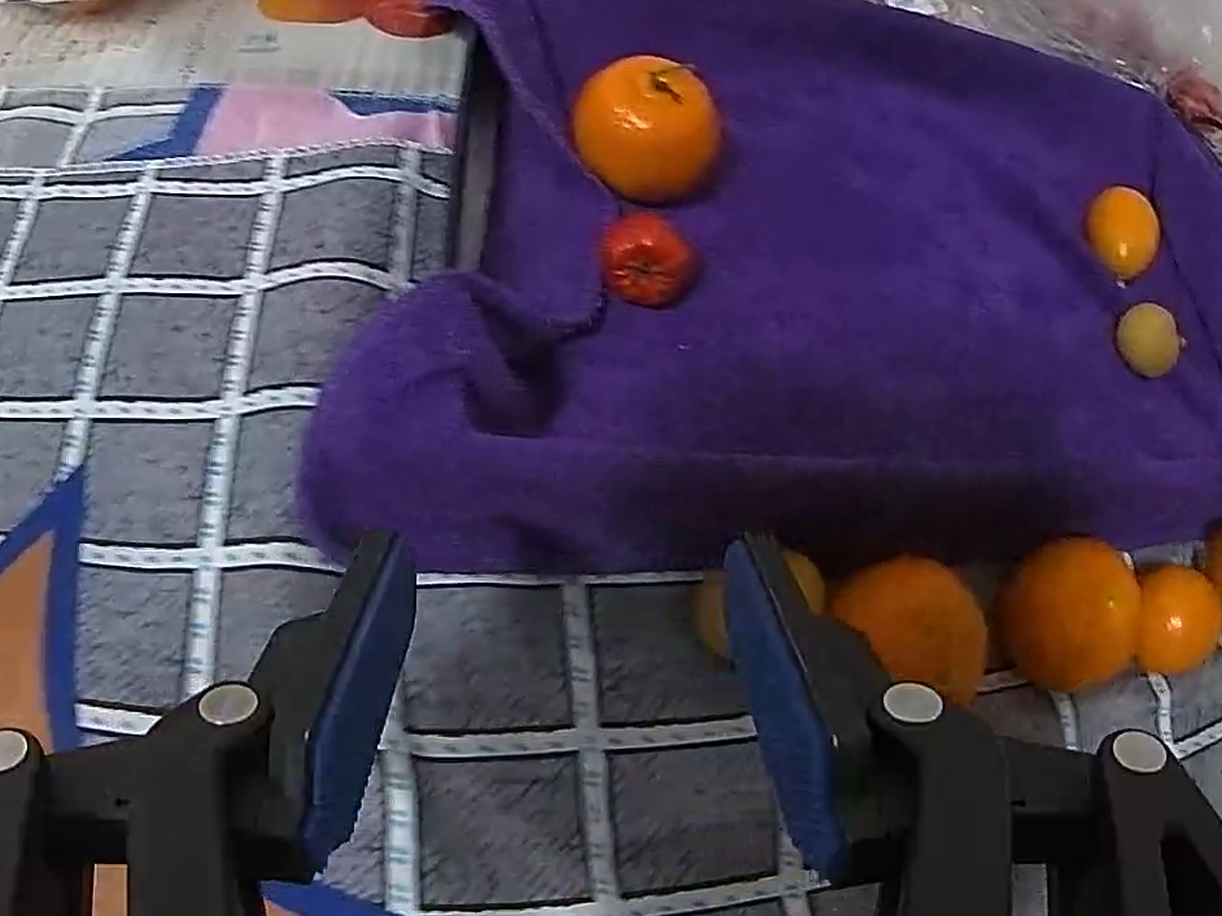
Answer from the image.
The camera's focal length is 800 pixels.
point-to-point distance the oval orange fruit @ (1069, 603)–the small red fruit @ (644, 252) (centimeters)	13.9
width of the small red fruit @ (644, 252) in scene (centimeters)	2.6
